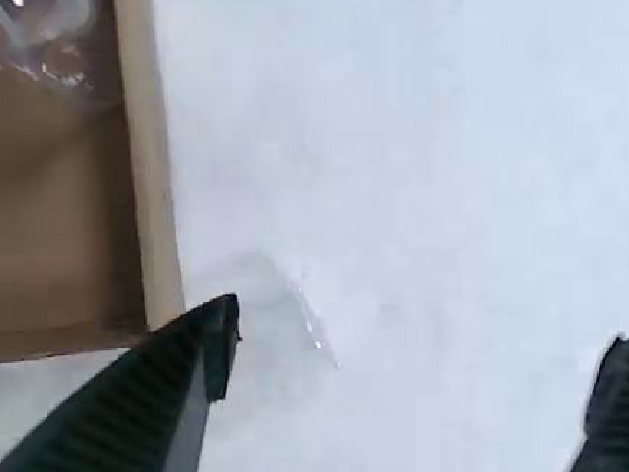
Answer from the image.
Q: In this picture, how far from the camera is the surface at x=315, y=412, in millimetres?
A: 266 mm
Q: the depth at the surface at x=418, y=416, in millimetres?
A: 268 mm
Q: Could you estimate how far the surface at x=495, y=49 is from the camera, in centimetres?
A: 27.3 cm
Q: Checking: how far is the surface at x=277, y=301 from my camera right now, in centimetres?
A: 26.6 cm
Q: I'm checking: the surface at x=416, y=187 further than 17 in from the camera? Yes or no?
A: No
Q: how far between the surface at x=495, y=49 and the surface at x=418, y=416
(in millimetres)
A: 155 mm
